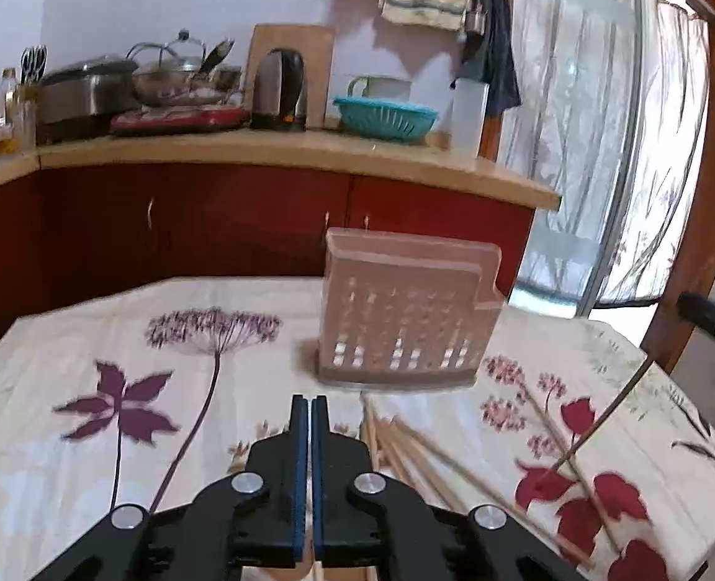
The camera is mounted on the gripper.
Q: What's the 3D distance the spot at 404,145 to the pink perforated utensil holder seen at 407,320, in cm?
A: Straight line: 68 cm.
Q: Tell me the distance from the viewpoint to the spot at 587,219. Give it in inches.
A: 56 in, roughly.
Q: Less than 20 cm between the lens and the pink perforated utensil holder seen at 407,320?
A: no
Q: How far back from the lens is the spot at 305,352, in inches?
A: Looks like 17 in.
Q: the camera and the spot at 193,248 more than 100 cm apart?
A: no
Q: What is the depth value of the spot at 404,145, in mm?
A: I'd say 901 mm.
